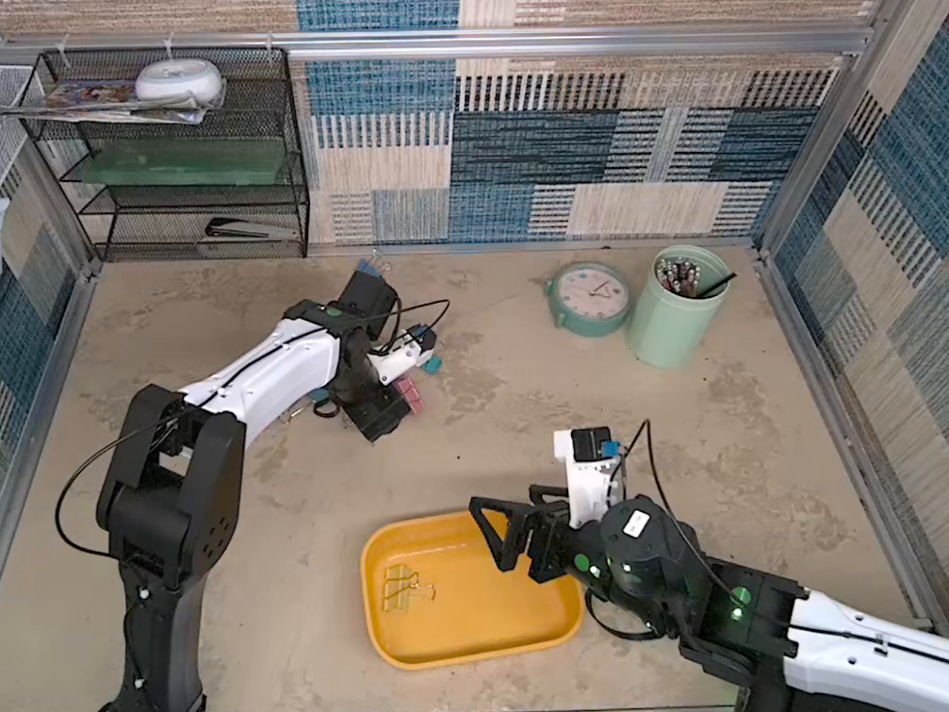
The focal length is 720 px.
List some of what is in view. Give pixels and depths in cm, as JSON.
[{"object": "white round tape dispenser", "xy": [170, 82], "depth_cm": 91.0}, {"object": "mint green alarm clock", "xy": [583, 299], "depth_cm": 112.5}, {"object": "pens in cup", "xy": [684, 278], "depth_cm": 95.1}, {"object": "magazines on shelf top", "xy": [106, 99], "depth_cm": 93.3}, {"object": "mint green pen cup", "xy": [669, 330], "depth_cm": 103.3}, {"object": "black mesh desk shelf", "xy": [191, 154], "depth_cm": 109.3}]
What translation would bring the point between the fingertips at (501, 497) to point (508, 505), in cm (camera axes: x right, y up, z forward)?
-0.6, 1.5, -8.8
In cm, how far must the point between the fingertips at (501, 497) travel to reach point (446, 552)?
17.6
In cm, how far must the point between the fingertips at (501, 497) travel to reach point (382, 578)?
21.3
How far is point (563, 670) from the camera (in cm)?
81.2
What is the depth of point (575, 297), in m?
1.122
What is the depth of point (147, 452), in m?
0.543
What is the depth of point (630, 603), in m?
0.614
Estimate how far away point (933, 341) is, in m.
0.898
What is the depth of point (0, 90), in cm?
96.8
